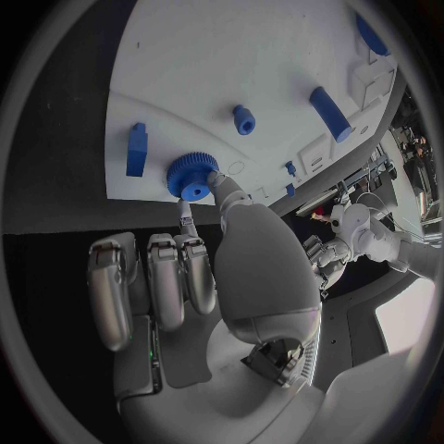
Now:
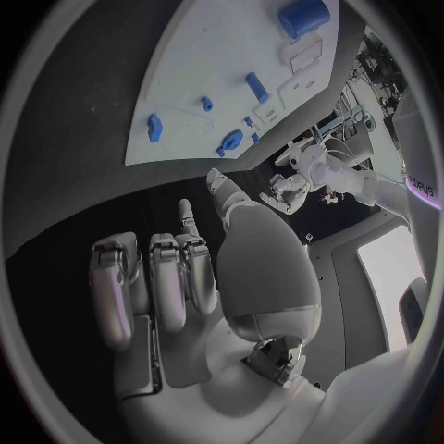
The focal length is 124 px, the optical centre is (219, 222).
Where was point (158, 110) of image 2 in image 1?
[150, 118]
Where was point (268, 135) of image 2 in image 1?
[302, 187]
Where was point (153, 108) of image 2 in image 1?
[139, 112]
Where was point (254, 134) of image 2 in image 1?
[290, 185]
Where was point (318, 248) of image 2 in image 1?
[333, 308]
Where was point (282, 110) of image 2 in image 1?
[328, 159]
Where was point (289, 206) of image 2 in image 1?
[324, 281]
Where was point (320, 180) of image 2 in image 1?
[362, 249]
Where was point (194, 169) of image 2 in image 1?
[210, 217]
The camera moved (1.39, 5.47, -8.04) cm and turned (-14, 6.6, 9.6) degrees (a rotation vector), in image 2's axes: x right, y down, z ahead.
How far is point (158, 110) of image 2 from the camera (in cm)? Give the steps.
Match in image 1: (150, 118)
Lens distortion: too large to triangulate
Depth by eye ≈ 12.6 cm
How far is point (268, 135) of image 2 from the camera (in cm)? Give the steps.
Match in image 1: (302, 187)
Lens distortion: too large to triangulate
Depth by eye ≈ 40.7 cm
